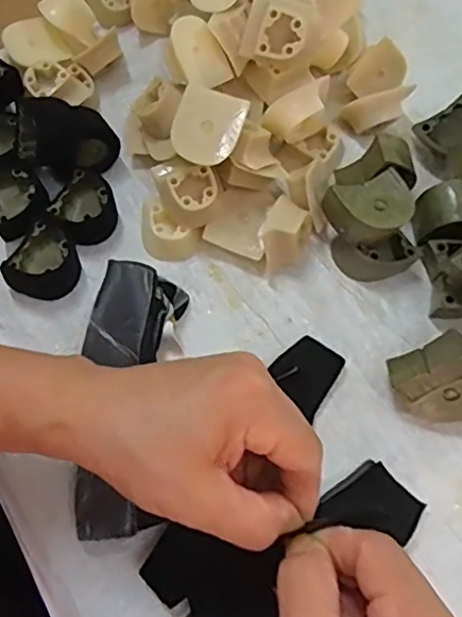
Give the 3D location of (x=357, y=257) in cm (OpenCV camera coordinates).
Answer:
(7.7, -3.6, 41.3)

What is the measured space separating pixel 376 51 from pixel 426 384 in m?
0.237

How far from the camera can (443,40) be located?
1.612ft

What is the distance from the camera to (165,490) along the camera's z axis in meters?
0.266

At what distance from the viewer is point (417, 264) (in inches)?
17.12

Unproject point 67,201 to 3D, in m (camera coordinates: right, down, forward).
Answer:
(-0.115, -0.076, 0.406)

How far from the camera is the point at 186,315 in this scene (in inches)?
16.27

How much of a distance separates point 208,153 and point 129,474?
0.201m

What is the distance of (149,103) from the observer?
40.1cm

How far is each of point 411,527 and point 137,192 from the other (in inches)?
10.55

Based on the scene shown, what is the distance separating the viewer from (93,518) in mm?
353

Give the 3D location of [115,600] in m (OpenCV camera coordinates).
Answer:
(-0.068, 0.158, 0.354)

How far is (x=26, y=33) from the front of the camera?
1.390ft

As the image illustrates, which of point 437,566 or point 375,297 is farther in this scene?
point 375,297

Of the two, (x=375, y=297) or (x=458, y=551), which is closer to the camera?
(x=458, y=551)

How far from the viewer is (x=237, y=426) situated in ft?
0.865

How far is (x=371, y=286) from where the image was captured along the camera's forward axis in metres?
0.432

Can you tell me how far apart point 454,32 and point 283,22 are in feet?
0.620

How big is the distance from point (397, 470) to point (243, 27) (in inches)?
11.50

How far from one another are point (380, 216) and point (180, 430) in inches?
7.97
